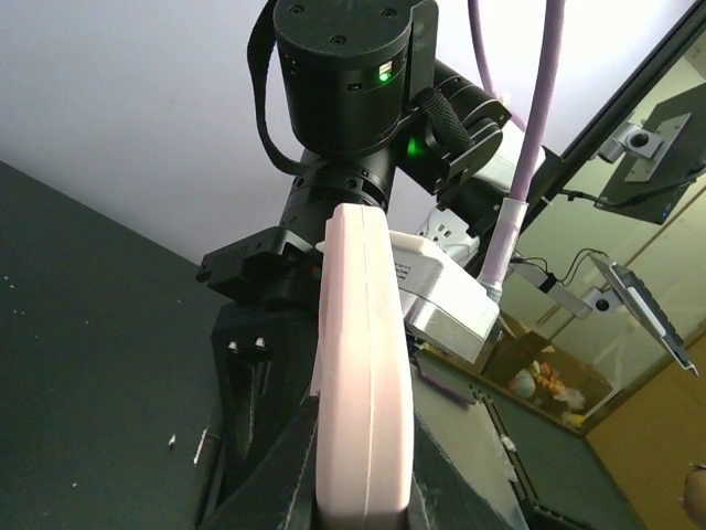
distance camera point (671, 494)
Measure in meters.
The estimated depth of point (671, 494) from the camera is 2.921 meters.
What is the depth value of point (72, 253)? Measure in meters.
The distance between the lens and point (72, 253) is 0.568 meters.
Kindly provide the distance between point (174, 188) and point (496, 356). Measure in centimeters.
The actual distance between point (174, 188) and point (496, 356) is close to 309.0 centimeters.
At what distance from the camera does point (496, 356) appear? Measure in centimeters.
Measured from the camera, point (496, 356) is 335.5 centimeters away.
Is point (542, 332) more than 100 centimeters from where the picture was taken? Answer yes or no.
yes
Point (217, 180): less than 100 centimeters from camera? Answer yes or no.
yes
